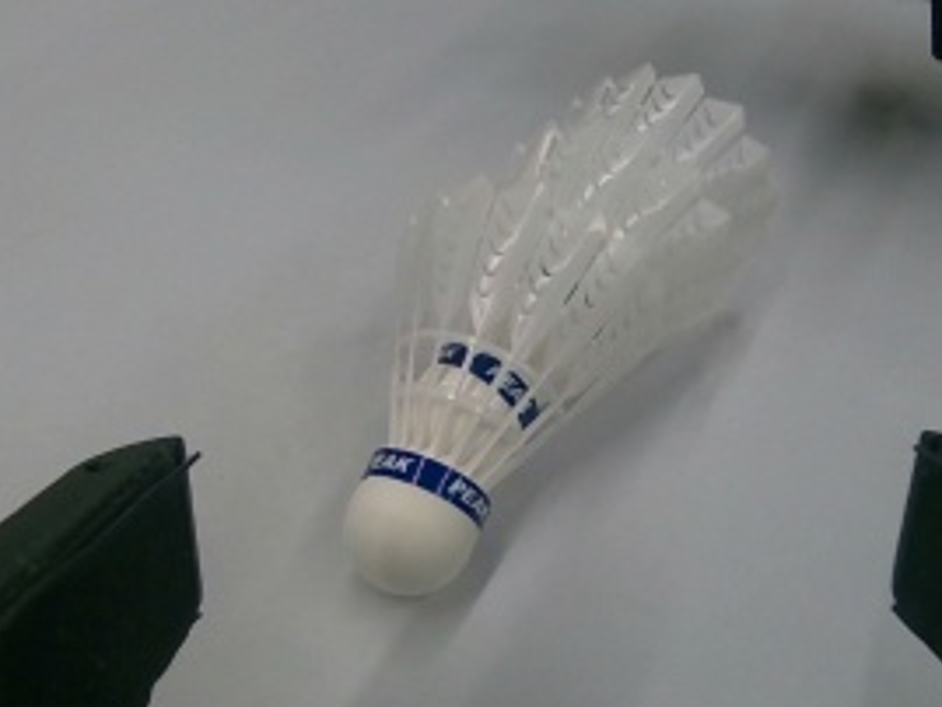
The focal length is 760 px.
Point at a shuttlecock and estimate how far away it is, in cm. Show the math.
Position in the image: (544, 351)
Opposite edges: (425, 220), (601, 391)
Apparent size = √((601 - 425)² + (391 - 220)²) = 245 px
Physical size ≈ 5.2 cm
Distance from the camera = focal length · physical size / apparent size = 760 · 5.2 / 245 = 16.1 cm
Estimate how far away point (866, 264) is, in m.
0.230
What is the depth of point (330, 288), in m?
0.223
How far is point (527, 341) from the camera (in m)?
0.148
